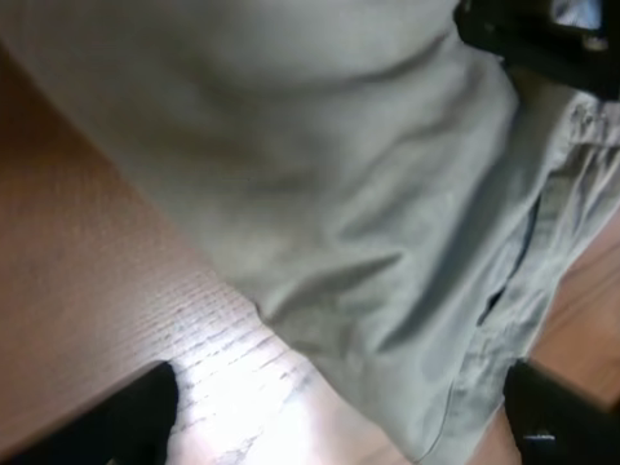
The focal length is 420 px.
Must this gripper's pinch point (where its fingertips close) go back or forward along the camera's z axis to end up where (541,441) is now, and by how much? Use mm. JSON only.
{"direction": "back", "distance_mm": 18}

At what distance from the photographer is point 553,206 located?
261mm

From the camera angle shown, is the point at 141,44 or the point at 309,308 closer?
the point at 141,44

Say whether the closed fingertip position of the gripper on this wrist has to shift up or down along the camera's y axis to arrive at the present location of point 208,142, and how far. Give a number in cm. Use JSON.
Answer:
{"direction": "up", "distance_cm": 7.3}

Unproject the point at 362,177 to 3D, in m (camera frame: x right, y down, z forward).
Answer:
(0.027, -0.028, 0.211)

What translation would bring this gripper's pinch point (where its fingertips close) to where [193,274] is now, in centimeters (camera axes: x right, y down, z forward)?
(-5.8, -1.5, 9.7)

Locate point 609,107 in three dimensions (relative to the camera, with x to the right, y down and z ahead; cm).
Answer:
(19.9, -8.3, 26.3)

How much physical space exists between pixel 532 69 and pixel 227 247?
0.545ft

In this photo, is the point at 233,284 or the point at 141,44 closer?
the point at 141,44

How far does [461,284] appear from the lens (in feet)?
0.768

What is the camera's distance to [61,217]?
172mm

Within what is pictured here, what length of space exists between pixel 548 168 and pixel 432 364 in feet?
0.459

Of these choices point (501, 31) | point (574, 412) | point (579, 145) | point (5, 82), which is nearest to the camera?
point (574, 412)

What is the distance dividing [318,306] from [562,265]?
0.590 ft

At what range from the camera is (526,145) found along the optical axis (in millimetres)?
244

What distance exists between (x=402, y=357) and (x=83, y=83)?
192 mm

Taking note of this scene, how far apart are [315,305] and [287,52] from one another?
0.393 feet

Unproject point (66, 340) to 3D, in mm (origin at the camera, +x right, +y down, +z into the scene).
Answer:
(-99, 44, 178)

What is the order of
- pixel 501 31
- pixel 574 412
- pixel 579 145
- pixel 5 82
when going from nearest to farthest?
pixel 574 412 → pixel 5 82 → pixel 501 31 → pixel 579 145

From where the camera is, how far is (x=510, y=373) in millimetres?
89

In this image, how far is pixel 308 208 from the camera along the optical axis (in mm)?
202

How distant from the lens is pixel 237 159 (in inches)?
7.52

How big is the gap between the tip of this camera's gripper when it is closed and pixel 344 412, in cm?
15.2

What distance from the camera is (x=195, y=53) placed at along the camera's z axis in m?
0.181

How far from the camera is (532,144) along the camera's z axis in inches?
9.60

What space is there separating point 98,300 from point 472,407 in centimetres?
22.4

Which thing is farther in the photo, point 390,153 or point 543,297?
point 543,297
